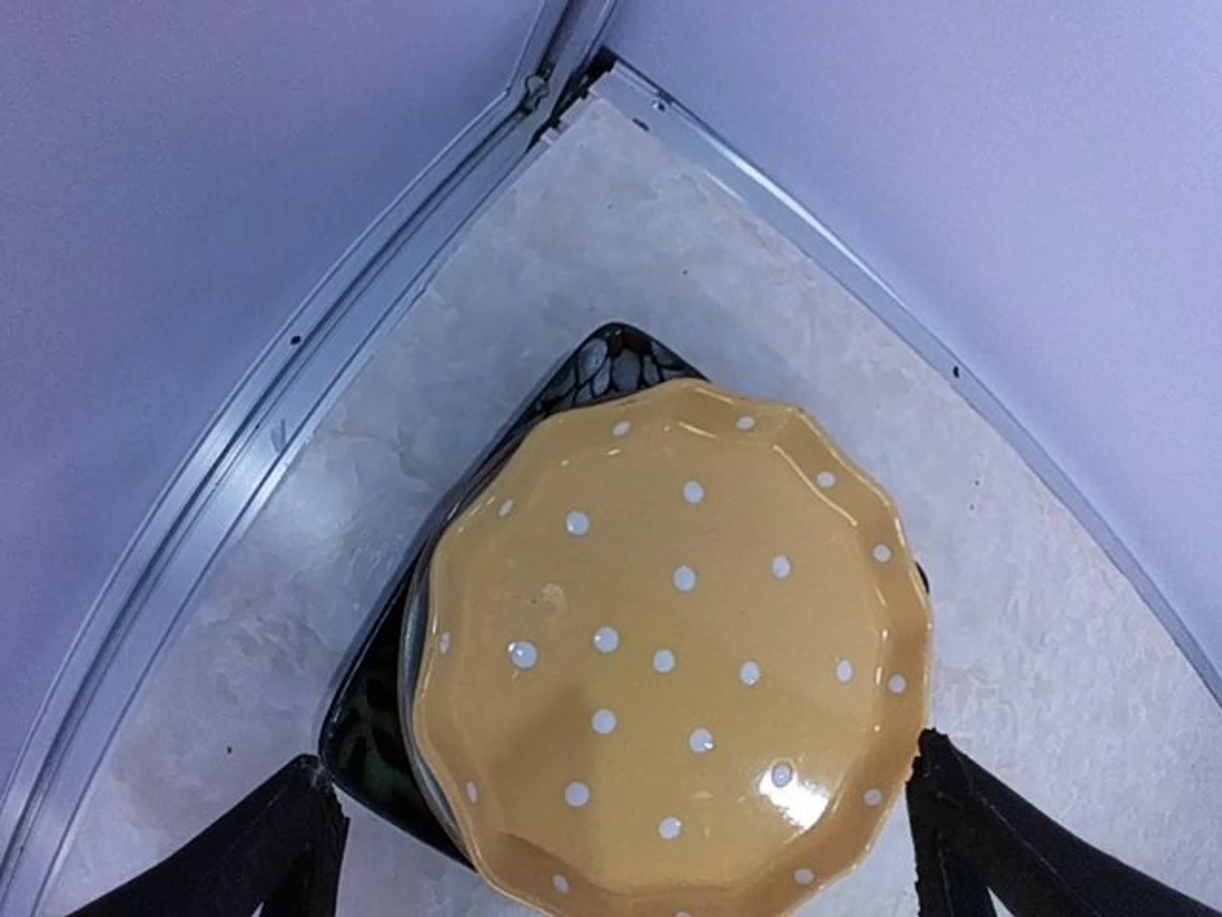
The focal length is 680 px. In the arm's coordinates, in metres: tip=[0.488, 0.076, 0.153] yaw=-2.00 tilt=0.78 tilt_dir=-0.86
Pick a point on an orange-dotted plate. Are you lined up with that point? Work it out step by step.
Orange-dotted plate: pixel (673, 692)
Spot straight below the gripper: (485, 710)
Error right in the picture ≈ 0.063 m
Error up in the picture ≈ 0.002 m
Picture right, in the arm's axes = (cos(yaw), sin(yaw)) = (cos(-2.00), sin(-2.00)) = (-0.416, -0.909)
Picture up, in the arm's axes = (-sin(yaw), cos(yaw)) = (0.909, -0.416)
Move = error right * picture right + error up * picture up = 0.063 * (-0.416, -0.909) + 0.002 * (0.909, -0.416) = (-0.024, -0.058) m
Target = tip + move = (0.488, 0.076) + (-0.024, -0.058) = (0.464, 0.018) m
Distance to move = sqrt((-0.024)^2 + (-0.058)^2) = 0.063 m
Lined up (within 0.02 m)? 0.063 >= 0.02, so no
